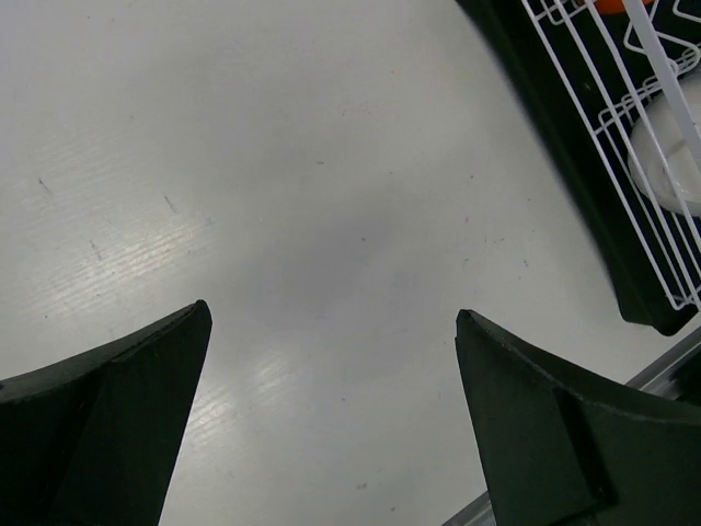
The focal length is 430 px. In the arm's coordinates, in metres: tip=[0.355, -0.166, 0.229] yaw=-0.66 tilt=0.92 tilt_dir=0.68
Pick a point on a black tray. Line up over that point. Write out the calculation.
Black tray: at (570, 143)
Where the gripper would land: (271, 287)
Error right in the image ≈ 0.255 m
Error up in the image ≈ 0.130 m
Image right, in the arm's axes = (cos(yaw), sin(yaw)) = (cos(-0.66), sin(-0.66)) = (0.790, -0.613)
Image up, in the arm's axes = (-sin(yaw), cos(yaw)) = (0.613, 0.790)
Move = error right · image right + error up · image up = 0.255 · (0.790, -0.613) + 0.130 · (0.613, 0.790) = (0.281, -0.054) m
New position = tip + move = (0.355, -0.166) + (0.281, -0.054) = (0.636, -0.220) m
Distance to move = √(0.281² + (-0.054)²) = 0.286 m
Lined up before moving (within 0.02 m)? 0.286 ≥ 0.02, so no
